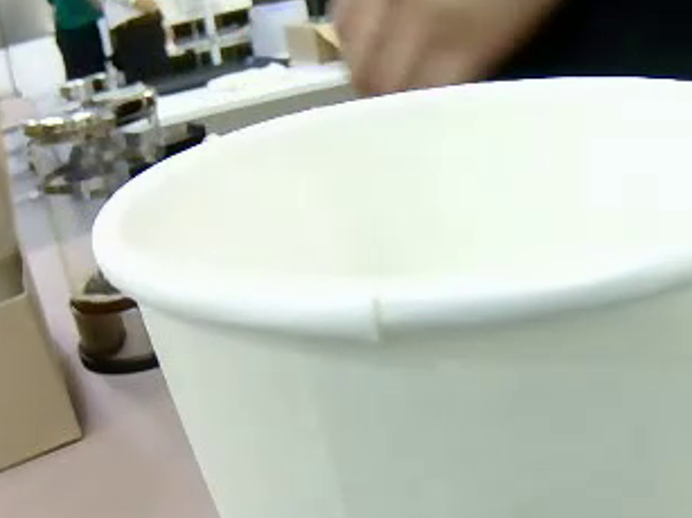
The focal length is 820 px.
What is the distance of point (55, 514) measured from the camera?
0.389m

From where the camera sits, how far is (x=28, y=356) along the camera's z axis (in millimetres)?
431

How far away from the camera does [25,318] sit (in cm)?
42.6

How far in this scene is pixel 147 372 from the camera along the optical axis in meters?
0.519

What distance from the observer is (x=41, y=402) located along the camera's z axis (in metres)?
0.441

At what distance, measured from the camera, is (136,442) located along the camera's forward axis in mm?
440
